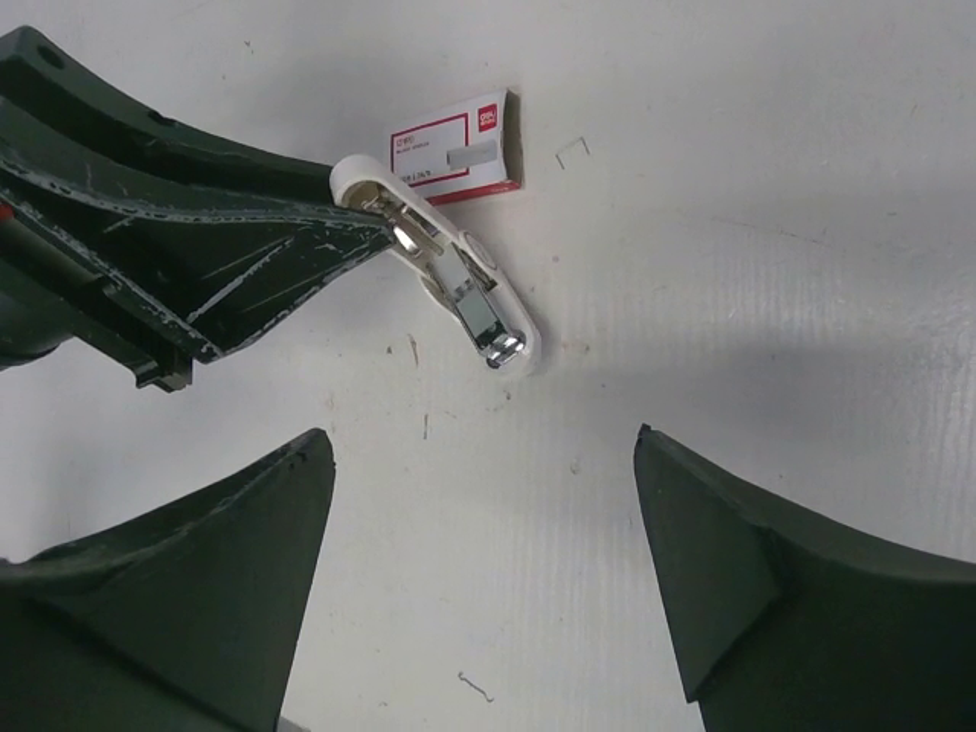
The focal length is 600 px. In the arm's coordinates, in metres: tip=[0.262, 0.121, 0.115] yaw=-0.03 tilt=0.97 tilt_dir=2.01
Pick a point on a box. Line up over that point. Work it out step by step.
Box: pixel (455, 153)
Going straight down, the gripper lands at: (627, 402)
Error right in the picture ~ -0.072 m
Error up in the picture ~ 0.104 m
Picture right, in the arm's axes = (cos(yaw), sin(yaw)) = (cos(-0.03), sin(-0.03)) = (1.000, -0.030)
Picture up, in the arm's axes = (-sin(yaw), cos(yaw)) = (0.030, 1.000)
Move = error right * picture right + error up * picture up = -0.072 * (1.000, -0.030) + 0.104 * (0.030, 1.000) = (-0.069, 0.106) m
New position = tip + move = (0.262, 0.121) + (-0.069, 0.106) = (0.193, 0.227) m
Length of the move = sqrt((-0.069)**2 + 0.106**2) = 0.126 m
Lined up before the move (within 0.02 m)? 0.126 >= 0.02, so no
